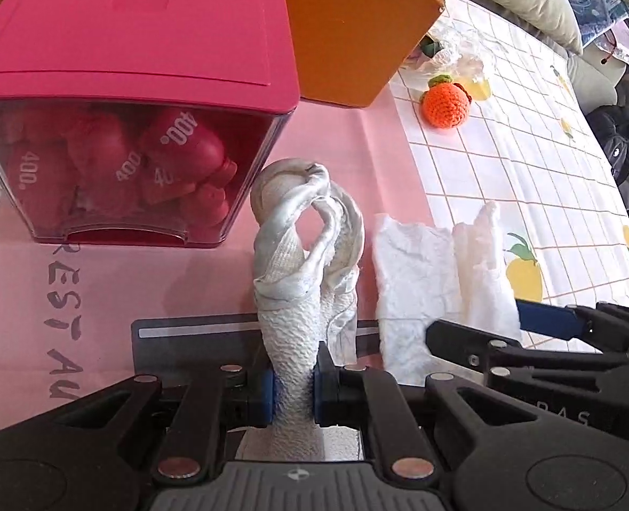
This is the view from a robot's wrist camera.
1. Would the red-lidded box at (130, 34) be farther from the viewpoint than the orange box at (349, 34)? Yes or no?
no
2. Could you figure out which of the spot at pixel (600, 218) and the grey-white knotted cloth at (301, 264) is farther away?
spot at pixel (600, 218)
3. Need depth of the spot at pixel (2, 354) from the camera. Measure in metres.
0.146
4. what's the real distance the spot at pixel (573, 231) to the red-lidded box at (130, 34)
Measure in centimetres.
44.2
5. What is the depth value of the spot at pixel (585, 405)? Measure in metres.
0.104
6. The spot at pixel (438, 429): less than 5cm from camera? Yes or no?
no
